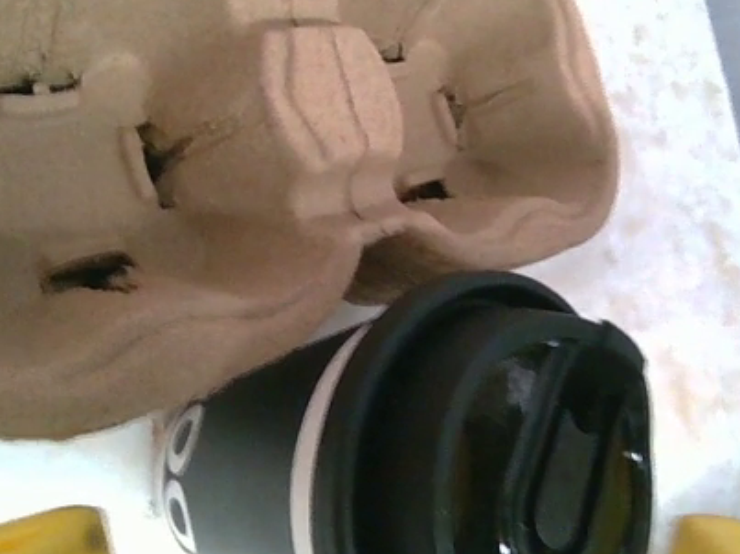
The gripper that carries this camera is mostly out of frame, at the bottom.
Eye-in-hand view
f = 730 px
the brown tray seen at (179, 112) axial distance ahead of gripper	104 mm
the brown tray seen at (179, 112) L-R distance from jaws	51 mm to the left
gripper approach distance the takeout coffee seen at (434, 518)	20 mm
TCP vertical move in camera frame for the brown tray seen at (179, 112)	up
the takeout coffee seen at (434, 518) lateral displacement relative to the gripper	7 mm to the right
